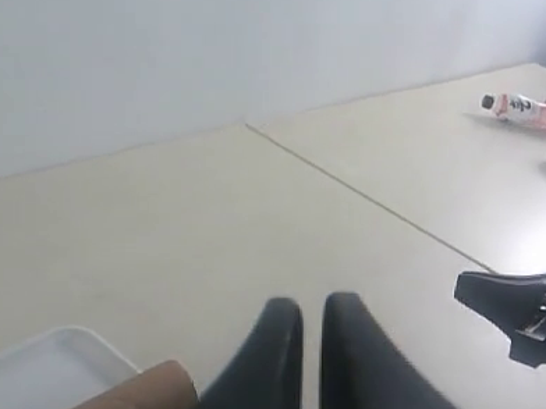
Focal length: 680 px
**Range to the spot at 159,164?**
approximately 997 mm

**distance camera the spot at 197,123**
approximately 1097 mm

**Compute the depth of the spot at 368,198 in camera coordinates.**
approximately 1060 mm

